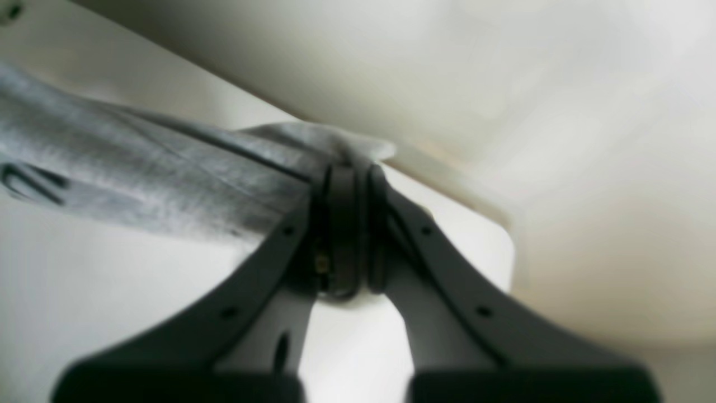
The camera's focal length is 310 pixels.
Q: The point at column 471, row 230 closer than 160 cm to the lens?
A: yes
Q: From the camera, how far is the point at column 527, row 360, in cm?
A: It's 4.8 cm away.
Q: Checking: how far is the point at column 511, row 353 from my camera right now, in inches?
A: About 1.9 in from the camera.
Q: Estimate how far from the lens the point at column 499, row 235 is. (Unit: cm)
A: Approximately 67.3 cm.
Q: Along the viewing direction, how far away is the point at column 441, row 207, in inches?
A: Its depth is about 25.4 in.
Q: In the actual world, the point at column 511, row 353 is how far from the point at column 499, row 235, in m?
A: My estimate is 0.687 m.
